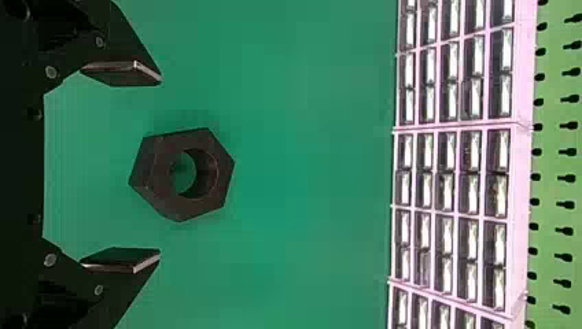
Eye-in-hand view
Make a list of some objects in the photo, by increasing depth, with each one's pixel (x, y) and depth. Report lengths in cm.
black hexagonal nut: [150, 177]; 26.2 cm
green perforated board: [299, 92]; 44.9 cm
pink storage rack: [461, 132]; 54.4 cm
green perforated board: [555, 285]; 56.4 cm

